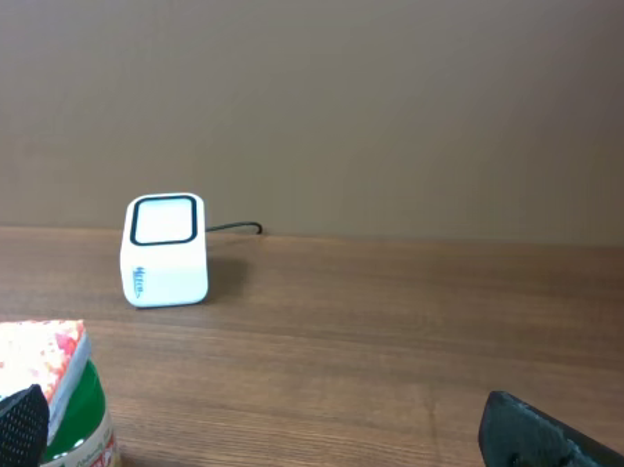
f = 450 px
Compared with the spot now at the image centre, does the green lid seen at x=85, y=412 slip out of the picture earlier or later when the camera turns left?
later
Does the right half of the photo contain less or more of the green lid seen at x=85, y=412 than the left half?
less
